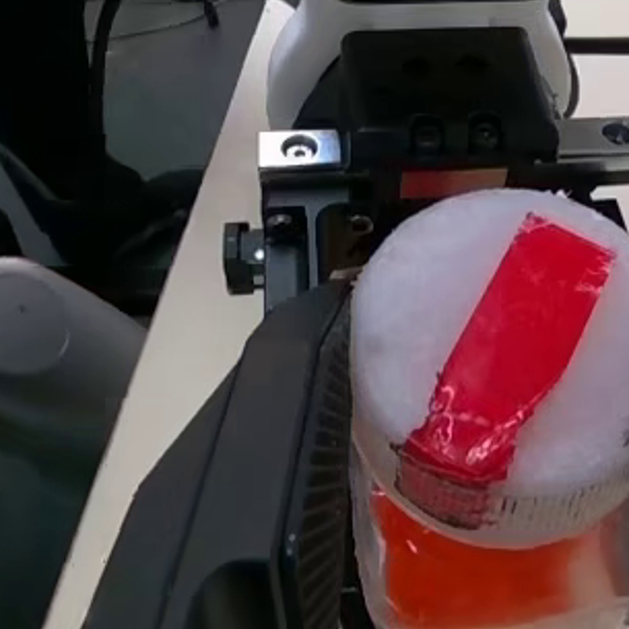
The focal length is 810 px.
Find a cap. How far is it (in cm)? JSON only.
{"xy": [512, 357], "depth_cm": 8.2}
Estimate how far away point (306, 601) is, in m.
0.062
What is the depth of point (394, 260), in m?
0.090
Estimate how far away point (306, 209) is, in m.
0.128
